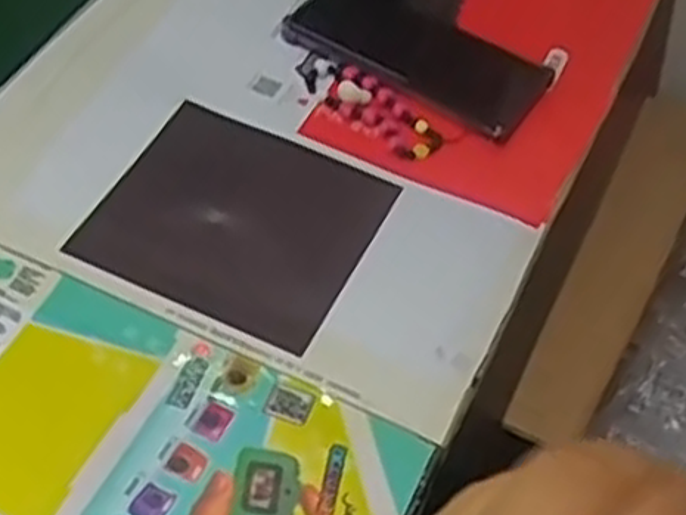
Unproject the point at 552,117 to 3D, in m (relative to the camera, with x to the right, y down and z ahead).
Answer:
(0.134, -0.089, 0.680)

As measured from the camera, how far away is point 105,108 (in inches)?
24.62

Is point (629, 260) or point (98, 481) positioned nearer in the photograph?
point (98, 481)

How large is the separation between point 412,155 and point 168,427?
0.762 ft

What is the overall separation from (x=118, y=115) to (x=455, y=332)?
0.809 ft

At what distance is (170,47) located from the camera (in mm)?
655

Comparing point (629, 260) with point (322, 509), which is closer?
point (322, 509)

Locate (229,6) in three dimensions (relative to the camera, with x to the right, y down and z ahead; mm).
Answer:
(-76, -166, 699)

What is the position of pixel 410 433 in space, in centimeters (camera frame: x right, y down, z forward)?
(3.4, 8.8, 50.7)

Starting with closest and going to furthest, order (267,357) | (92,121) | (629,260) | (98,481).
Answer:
(98,481)
(267,357)
(92,121)
(629,260)

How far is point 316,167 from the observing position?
0.615 m

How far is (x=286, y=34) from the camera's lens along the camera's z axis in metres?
0.683

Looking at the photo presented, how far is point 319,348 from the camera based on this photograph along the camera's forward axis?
52.3 cm

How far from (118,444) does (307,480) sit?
0.092 metres

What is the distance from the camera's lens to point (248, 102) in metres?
0.646

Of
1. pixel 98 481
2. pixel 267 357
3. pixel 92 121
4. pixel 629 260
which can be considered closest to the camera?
pixel 98 481

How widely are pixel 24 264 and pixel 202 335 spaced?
4.17 inches

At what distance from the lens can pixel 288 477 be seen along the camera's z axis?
482mm

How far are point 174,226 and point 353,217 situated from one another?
101 mm

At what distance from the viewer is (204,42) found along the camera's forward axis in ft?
2.189

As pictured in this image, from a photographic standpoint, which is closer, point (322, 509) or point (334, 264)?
point (322, 509)

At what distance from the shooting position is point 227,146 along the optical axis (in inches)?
24.15

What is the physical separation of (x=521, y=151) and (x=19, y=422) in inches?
13.49
